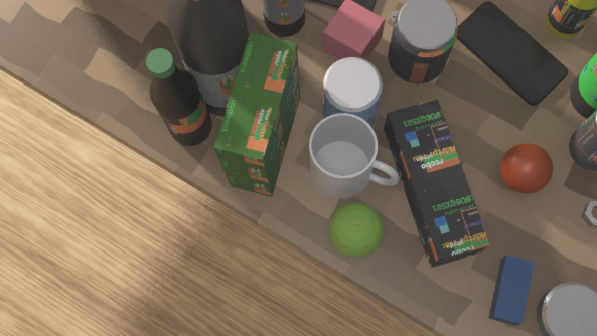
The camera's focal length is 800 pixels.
For the box at (x=260, y=115) and the mug at (x=345, y=156), whose distance to the camera is larger? Tell me briefly.
Answer:
Probably the mug.
Give me the depth of the bottle at (x=178, y=100). Measure in millimetres. Tell me briefly.
Answer:
That's 961 millimetres.
So how far away from us is the can at (x=352, y=89) in this picture, in millimetres? Tell me briefly.
Answer:
The depth is 1011 millimetres.
So is pixel (x=13, y=85) further from the camera than 4000 millimetres, would you say?
Answer:
Nope.
Give me the range from the camera to pixel (x=359, y=232). Measure in millimetres. Tell me briefly.
Answer:
1009 millimetres.
Would you say pixel (x=377, y=32) or pixel (x=284, y=246) is farther from the camera? Tell me briefly.
Answer:
Pixel (x=284, y=246) is deeper.
